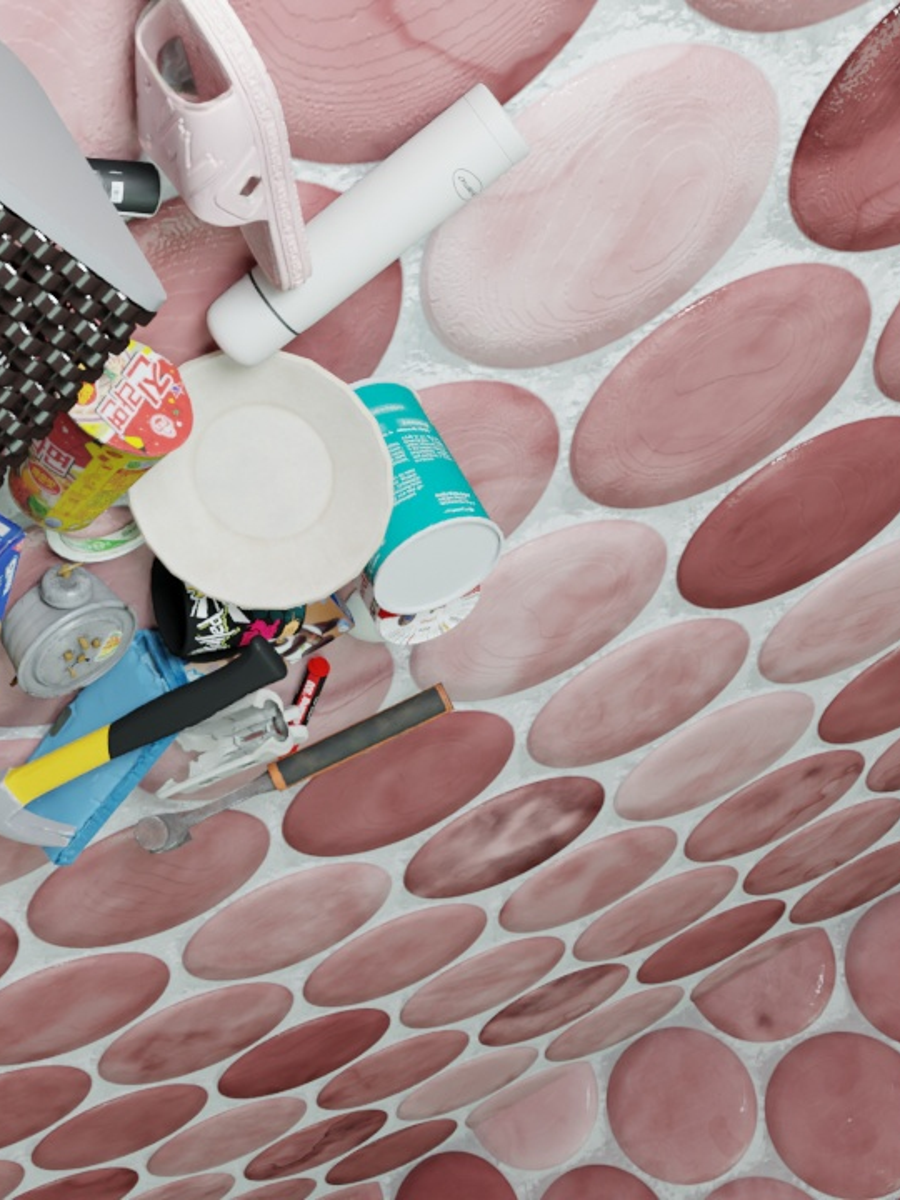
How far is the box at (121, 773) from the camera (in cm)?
129.2
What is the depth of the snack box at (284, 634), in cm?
129.7
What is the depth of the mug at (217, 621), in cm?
120.2
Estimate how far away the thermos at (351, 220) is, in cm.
95.9
